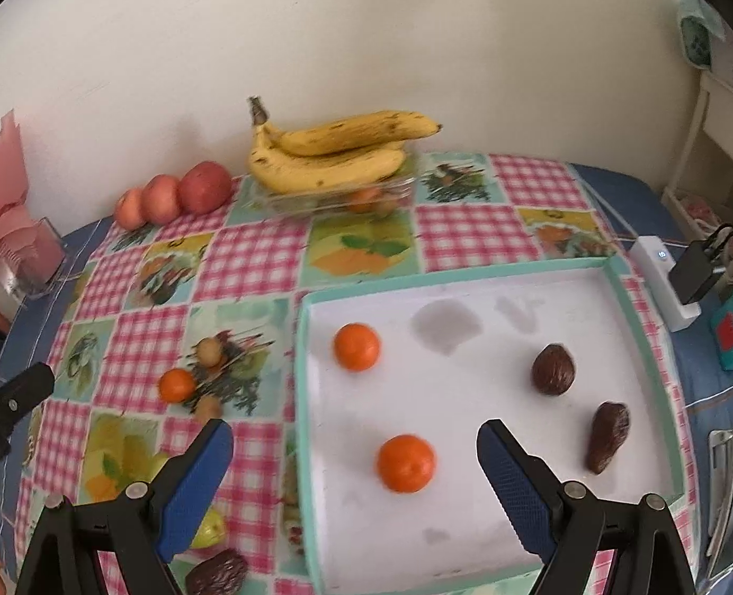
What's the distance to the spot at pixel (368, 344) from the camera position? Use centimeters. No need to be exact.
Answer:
23 centimeters
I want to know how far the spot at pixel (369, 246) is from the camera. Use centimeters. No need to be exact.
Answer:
33 centimeters
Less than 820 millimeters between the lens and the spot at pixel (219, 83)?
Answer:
Yes
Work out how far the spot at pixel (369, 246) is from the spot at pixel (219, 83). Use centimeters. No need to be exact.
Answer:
33 centimeters
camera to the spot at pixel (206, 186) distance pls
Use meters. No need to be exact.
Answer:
0.38 meters
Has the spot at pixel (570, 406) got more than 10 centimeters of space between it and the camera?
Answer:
Yes
